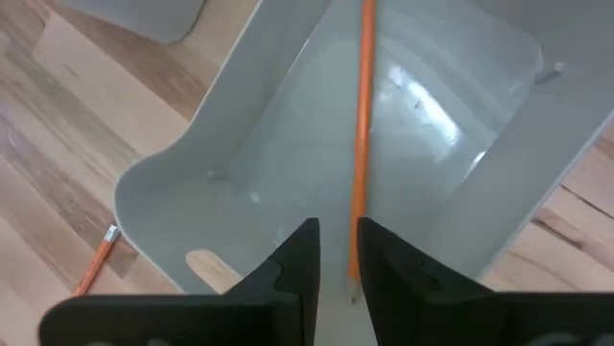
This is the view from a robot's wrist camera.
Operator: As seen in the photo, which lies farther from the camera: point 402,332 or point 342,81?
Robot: point 342,81
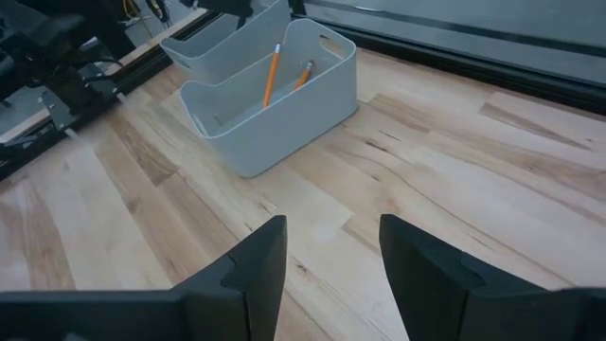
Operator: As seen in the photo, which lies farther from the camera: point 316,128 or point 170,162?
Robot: point 170,162
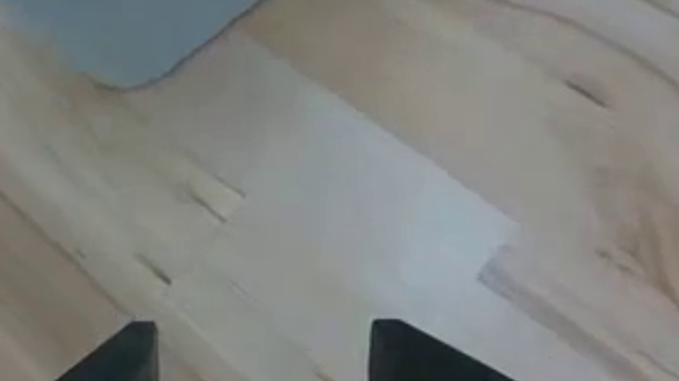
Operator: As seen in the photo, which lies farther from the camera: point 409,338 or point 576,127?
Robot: point 576,127
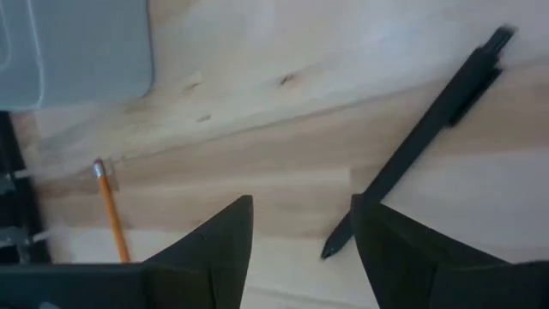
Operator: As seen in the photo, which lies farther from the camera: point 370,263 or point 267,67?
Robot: point 267,67
